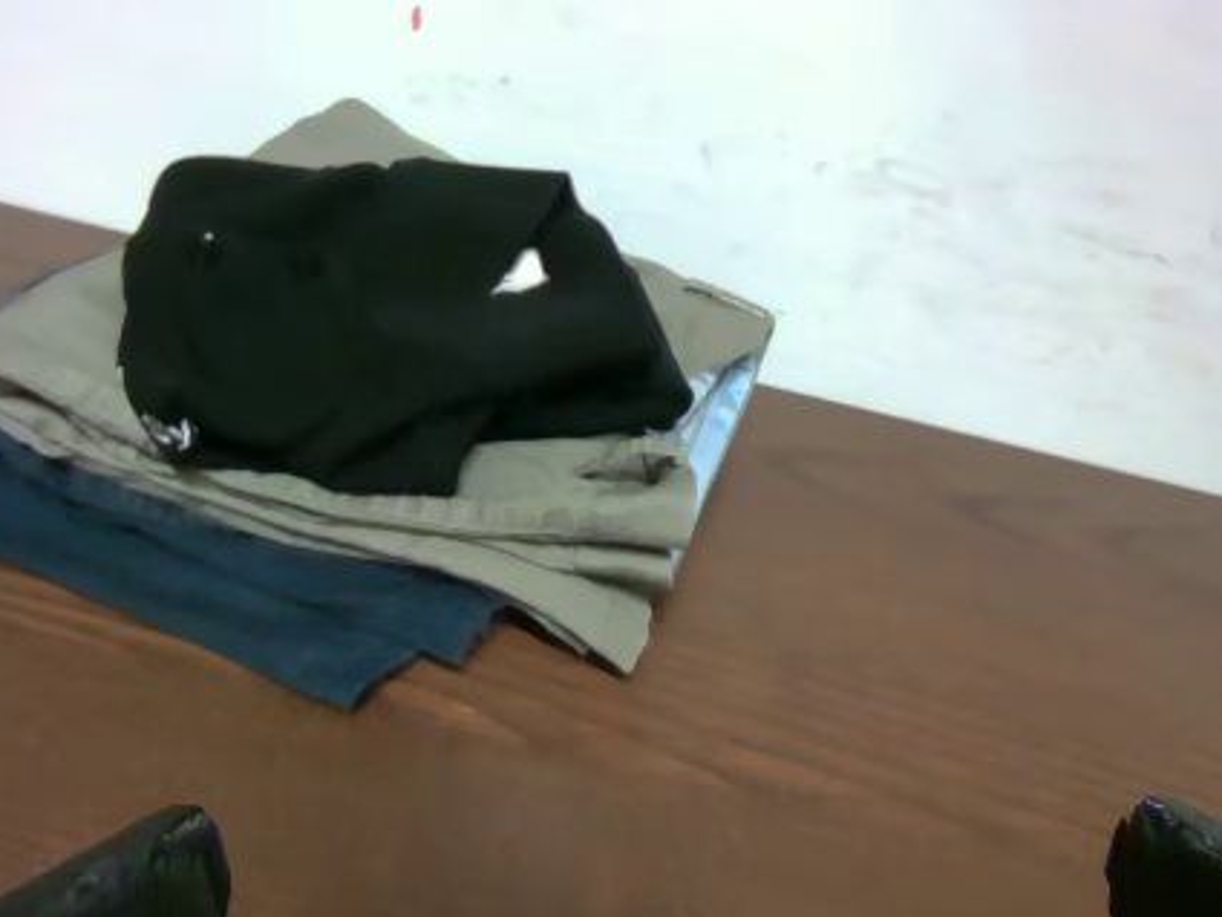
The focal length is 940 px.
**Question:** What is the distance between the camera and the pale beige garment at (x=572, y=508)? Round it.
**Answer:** 0.34m

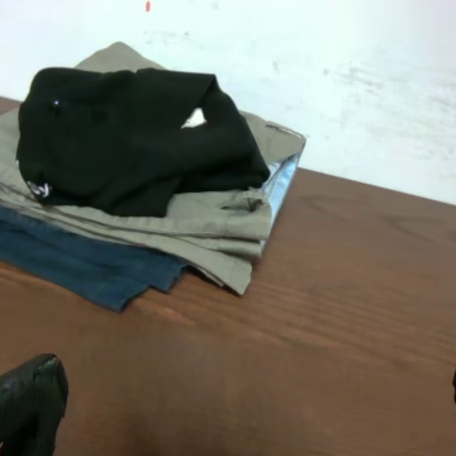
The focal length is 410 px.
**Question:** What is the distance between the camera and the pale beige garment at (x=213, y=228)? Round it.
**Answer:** 0.33m

